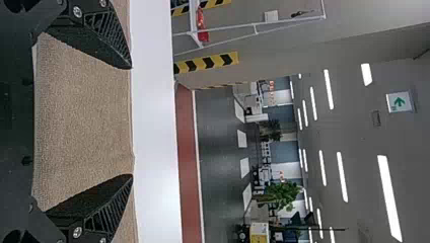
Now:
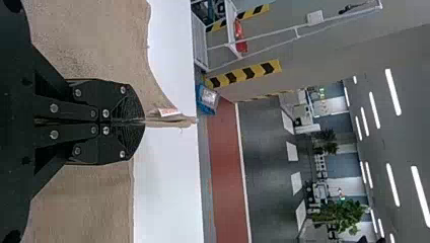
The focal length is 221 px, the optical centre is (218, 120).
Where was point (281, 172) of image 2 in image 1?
[231, 158]
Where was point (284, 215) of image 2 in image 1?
[233, 197]
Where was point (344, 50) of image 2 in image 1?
[294, 50]
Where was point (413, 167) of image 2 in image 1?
[338, 153]
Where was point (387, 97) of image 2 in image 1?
[324, 93]
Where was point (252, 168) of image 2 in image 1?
[205, 153]
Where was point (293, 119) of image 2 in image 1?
[244, 109]
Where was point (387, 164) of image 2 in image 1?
[320, 151]
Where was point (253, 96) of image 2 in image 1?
[210, 85]
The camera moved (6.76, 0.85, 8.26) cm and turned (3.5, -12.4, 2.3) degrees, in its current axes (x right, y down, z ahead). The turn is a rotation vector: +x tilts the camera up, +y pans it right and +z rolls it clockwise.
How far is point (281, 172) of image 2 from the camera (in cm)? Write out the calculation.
Same point in image 1: (231, 158)
Lens distortion: small
Corrected for the turn = (231, 158) rotated by (-3.5, 12.4, -2.3) degrees = (283, 172)
Parallax in x = 283 - 281 = 2 px, too small to triangulate
Estimated depth ≈ 522.9 cm
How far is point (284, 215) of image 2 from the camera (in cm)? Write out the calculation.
Same point in image 1: (233, 197)
Lens distortion: small
Corrected for the turn = (233, 197) rotated by (-3.5, 12.4, -2.3) degrees = (287, 214)
Parallax in x = 287 - 284 = 3 px, too small to triangulate
Estimated depth ≈ 478.2 cm
